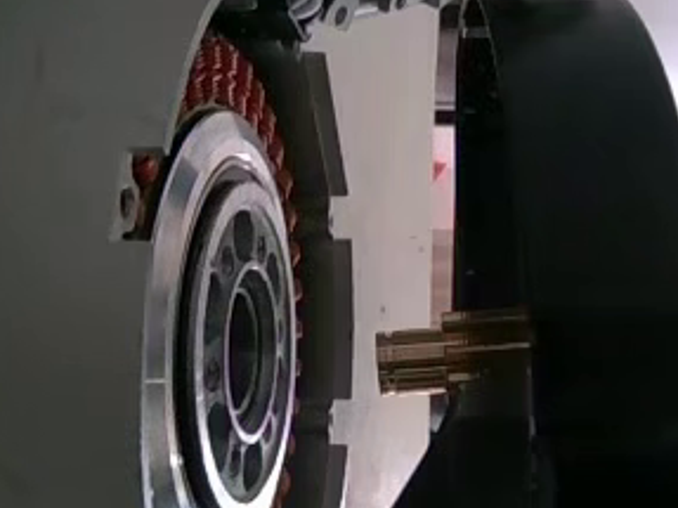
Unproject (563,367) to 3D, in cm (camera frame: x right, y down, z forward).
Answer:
(1.8, 0.9, 7.2)

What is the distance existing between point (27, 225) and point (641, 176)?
0.061 m

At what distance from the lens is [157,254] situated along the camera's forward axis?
4.00 inches

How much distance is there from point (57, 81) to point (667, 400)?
0.073 meters

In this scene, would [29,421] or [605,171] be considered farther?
[29,421]

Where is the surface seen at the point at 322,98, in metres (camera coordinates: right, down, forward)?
(-0.002, -0.027, 0.164)

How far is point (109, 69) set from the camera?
0.107 meters

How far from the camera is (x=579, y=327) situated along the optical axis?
7.2 cm

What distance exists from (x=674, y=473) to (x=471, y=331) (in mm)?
36

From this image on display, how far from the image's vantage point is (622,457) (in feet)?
0.229

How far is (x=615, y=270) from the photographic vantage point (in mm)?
73

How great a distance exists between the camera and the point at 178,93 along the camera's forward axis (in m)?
0.104

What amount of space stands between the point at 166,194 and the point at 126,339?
0.020 meters

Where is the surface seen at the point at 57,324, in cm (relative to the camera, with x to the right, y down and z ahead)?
(-2.7, 0.7, 9.7)

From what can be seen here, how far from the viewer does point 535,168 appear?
0.254 ft

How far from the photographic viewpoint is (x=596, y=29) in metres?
0.086

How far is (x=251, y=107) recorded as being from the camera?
15.0 centimetres

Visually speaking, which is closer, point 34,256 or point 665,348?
point 665,348

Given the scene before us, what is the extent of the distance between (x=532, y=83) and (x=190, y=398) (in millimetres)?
60

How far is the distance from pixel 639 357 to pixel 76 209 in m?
0.058

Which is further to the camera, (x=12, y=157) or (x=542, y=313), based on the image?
(x=12, y=157)
